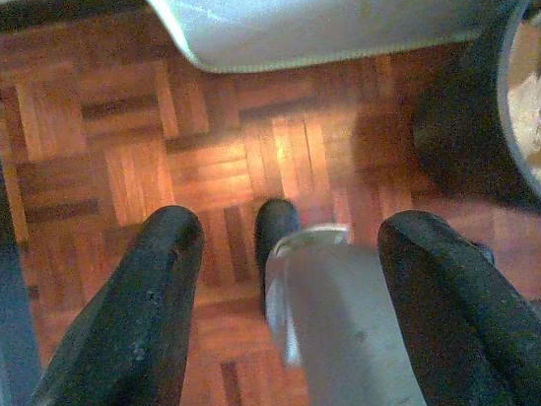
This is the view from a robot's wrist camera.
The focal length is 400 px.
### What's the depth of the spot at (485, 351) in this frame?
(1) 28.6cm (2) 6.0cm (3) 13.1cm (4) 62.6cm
(2)

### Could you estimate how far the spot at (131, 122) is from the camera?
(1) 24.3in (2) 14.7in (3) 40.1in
(1)

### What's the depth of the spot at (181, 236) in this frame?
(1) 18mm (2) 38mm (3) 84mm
(3)

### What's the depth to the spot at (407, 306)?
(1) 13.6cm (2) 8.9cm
(2)

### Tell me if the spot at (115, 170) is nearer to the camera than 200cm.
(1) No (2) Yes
(2)

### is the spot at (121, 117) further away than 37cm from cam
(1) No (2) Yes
(2)

